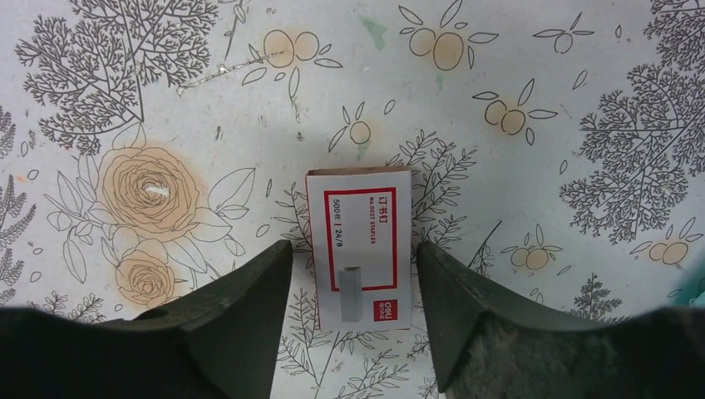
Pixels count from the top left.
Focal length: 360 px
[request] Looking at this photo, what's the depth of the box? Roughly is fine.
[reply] 133 millimetres
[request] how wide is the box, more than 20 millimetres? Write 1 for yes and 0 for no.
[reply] 1
